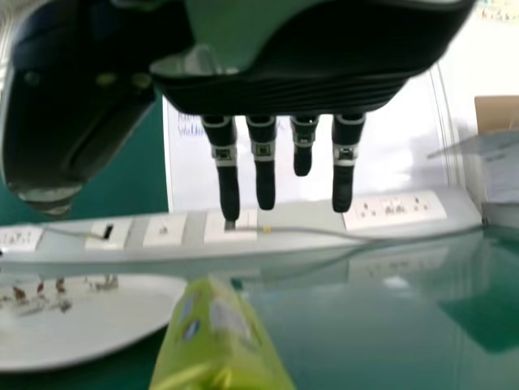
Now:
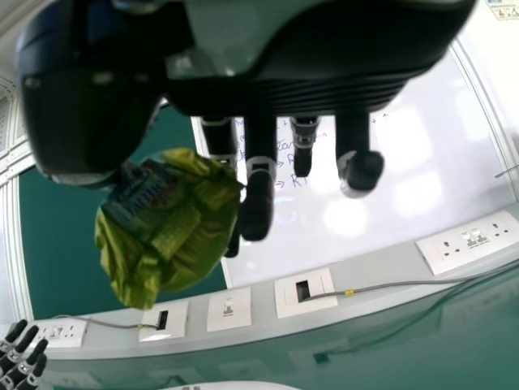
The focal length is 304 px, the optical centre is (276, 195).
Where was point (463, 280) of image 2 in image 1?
[372, 240]
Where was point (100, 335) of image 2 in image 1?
[53, 241]
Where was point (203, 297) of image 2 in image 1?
[145, 217]
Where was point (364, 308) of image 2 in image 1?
[278, 246]
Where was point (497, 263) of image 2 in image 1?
[408, 233]
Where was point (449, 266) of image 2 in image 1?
[362, 225]
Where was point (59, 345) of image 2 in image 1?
[16, 249]
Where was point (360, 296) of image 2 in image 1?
[276, 235]
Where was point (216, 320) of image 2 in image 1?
[152, 237]
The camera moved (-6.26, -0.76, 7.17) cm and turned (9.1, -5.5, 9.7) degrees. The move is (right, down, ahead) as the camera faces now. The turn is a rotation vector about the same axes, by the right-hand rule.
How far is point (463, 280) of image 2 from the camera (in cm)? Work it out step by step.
Match in image 1: (372, 240)
Lens distortion: too large to triangulate
Depth ≈ 44.9 cm
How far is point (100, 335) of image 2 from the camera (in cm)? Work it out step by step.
Match in image 1: (53, 241)
Lens distortion: too large to triangulate
Depth ≈ 56.1 cm
